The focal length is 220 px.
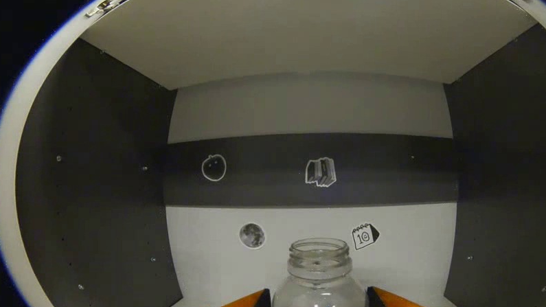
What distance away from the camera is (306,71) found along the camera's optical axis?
0.306 metres

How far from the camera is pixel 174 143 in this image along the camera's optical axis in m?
0.376

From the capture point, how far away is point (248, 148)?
34.8 centimetres

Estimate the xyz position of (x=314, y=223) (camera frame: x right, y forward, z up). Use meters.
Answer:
(0.060, 0.318, -0.120)

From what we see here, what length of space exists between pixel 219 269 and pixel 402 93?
1.516ft

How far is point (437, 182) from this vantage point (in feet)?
0.928

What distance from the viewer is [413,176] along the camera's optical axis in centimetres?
29.4

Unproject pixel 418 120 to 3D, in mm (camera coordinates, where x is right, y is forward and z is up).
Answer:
(230, 305, 73)

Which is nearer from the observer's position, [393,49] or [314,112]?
[393,49]

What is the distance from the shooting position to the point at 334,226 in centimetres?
31.1

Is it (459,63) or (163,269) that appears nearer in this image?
(459,63)

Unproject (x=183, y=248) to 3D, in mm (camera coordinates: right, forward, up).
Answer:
(-173, 345, -180)

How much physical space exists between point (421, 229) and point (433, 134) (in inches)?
7.13

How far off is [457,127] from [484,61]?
139 millimetres

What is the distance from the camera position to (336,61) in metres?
0.272

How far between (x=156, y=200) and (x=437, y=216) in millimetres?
472

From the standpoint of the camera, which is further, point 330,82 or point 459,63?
point 330,82

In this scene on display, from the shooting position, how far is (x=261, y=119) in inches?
13.79

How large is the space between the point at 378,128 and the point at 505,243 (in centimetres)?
26.1

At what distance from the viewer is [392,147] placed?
30.8 centimetres

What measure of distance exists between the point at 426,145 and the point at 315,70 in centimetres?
21.9
